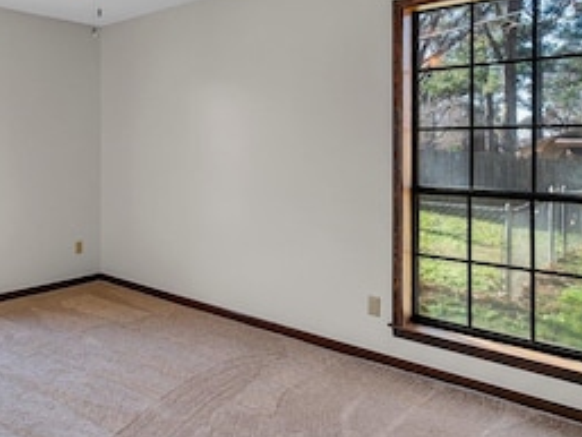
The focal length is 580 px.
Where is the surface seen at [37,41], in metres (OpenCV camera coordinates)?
(-2.21, -1.55, 4.57)

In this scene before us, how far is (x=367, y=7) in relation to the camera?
3707mm

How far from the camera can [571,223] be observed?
3.40 m

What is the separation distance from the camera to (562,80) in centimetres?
334

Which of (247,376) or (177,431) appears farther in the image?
(247,376)

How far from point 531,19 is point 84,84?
3566 mm

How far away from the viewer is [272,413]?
10.1 feet

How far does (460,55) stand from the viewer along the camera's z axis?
3.60m

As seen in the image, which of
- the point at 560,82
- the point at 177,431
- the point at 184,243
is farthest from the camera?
the point at 184,243

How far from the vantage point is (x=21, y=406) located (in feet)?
9.26

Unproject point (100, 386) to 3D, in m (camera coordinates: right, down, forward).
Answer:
(-1.07, 0.94, 3.16)

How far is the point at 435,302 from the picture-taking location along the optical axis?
3.84 m

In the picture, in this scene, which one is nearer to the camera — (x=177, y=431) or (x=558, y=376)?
(x=177, y=431)

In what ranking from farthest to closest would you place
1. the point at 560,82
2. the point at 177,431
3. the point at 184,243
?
the point at 184,243, the point at 560,82, the point at 177,431

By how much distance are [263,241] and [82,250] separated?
1.98 metres

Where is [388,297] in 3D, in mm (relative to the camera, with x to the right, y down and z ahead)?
(529, 462, 3834)

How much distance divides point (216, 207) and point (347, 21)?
1.70 m

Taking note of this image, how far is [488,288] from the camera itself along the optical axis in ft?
12.1

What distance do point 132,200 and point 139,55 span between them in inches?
52.0

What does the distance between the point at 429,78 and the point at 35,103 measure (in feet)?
10.3

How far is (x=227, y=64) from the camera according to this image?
436 centimetres

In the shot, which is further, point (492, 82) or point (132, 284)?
point (132, 284)

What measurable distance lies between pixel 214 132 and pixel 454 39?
5.89 ft
